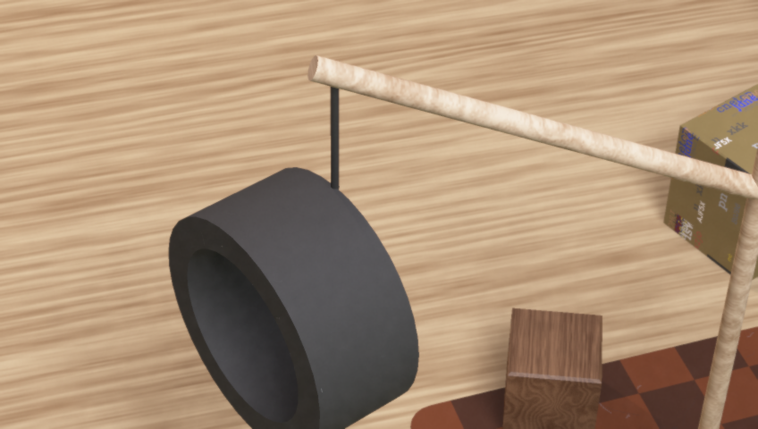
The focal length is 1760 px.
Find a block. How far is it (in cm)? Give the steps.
Location: (552, 370)
Opposite edges: (507, 368), (601, 374)
Apparent size = sqrt((601 - 507)^2 + (374 - 368)^2) = 94 px
Physical size ≈ 4.8 cm
Distance from the camera = focal length * physical size / apparent size = 1760 * 4.8 / 94 = 89.9 cm
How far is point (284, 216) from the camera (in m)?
0.665
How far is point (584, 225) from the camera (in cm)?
106.0
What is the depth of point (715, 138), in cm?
100.0
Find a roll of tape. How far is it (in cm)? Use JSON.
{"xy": [308, 297], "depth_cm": 64.9}
